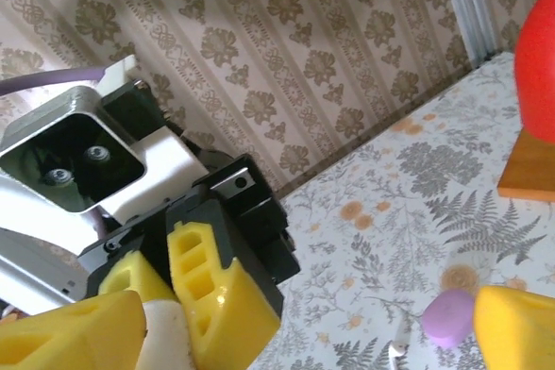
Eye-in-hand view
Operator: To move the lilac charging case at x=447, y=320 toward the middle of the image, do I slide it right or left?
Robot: left
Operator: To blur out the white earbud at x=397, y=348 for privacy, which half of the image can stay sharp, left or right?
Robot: left
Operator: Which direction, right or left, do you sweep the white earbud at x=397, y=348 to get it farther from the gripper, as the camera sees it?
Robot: right
